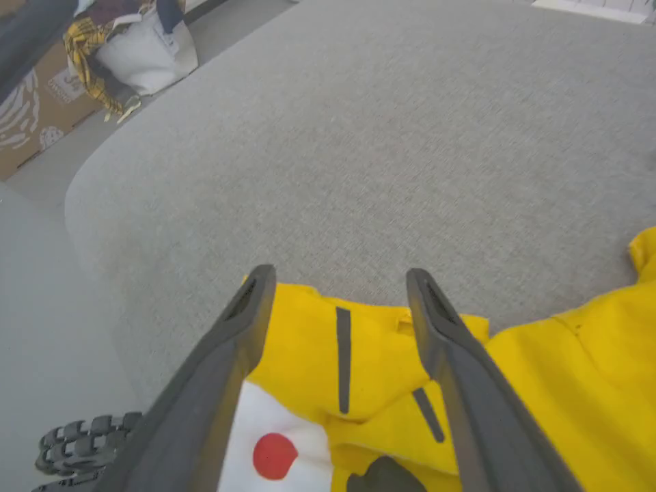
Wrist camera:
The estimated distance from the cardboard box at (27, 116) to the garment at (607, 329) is 176.5 centimetres.
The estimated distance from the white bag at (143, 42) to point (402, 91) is 130.1 centimetres.
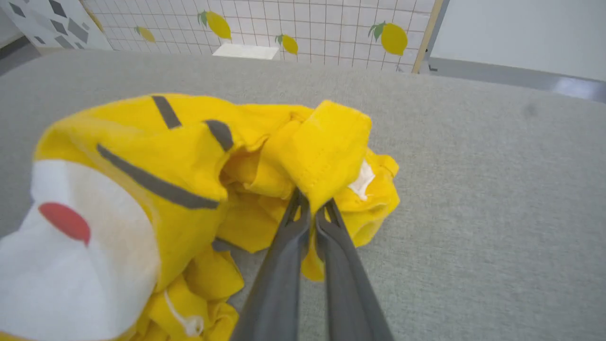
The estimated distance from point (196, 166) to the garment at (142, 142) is 2.0 centimetres.
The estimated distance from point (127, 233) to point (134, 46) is 118.7 centimetres.
